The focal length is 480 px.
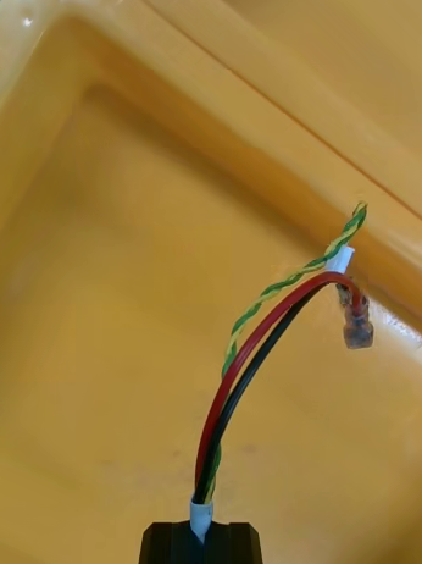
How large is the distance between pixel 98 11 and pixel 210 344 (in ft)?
0.496

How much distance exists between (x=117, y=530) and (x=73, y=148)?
199mm

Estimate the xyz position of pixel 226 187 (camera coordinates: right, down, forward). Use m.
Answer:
(0.007, -0.044, 0.229)

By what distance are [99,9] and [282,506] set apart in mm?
248

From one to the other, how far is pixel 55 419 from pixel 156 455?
5.6 centimetres

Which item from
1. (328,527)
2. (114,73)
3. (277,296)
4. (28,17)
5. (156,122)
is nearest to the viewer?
(28,17)

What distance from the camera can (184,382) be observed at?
244 millimetres

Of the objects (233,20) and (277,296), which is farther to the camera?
(277,296)

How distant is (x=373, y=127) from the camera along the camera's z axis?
0.171m

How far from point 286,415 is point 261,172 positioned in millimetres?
132

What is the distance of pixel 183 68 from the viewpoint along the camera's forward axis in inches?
6.24

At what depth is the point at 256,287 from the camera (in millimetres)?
240

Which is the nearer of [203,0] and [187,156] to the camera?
[203,0]

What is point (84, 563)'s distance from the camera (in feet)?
0.837

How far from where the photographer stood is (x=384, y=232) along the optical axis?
17.6 cm

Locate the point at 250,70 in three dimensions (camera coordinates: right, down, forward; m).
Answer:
(0.013, -0.069, 0.161)

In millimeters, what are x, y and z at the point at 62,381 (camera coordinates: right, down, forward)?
(-74, 50, 238)

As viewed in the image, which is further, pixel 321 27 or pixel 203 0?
pixel 321 27

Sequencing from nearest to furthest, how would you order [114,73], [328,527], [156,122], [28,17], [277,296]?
[28,17] < [114,73] < [156,122] < [277,296] < [328,527]

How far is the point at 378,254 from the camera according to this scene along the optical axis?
194mm

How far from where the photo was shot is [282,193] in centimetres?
19.8

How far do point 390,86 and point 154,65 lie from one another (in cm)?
12.7

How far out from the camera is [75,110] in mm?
215
